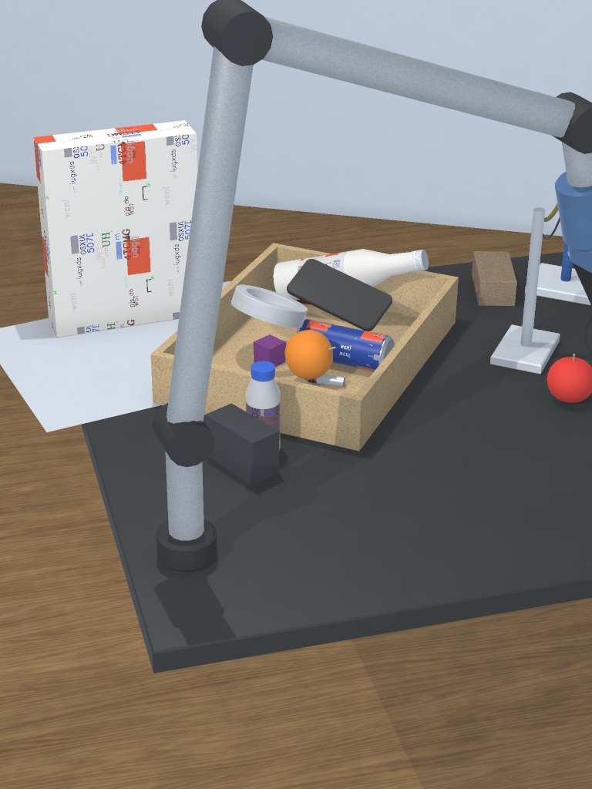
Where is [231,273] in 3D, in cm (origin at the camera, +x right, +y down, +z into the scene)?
(-18.4, -34.5, 419.9)

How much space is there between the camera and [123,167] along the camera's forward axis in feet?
6.78

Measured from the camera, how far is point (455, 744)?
2546 millimetres

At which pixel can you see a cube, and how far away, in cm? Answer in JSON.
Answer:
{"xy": [270, 350], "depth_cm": 205.6}

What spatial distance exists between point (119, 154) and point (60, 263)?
0.593 ft

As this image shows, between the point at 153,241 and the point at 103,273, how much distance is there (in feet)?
0.28

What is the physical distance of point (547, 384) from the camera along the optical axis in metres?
2.00

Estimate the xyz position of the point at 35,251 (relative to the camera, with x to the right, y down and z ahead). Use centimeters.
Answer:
(-76.5, -42.1, 432.1)

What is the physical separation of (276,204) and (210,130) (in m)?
3.19

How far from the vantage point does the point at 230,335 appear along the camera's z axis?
2.16m

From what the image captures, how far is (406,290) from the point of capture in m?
2.20

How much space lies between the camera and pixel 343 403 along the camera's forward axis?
186.6 centimetres

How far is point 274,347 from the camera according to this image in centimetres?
206.2

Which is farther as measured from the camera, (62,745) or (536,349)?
(62,745)

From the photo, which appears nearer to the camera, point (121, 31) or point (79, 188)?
point (79, 188)

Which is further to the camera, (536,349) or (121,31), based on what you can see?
(121,31)

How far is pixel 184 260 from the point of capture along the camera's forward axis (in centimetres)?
216.8

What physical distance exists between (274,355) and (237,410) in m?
0.23
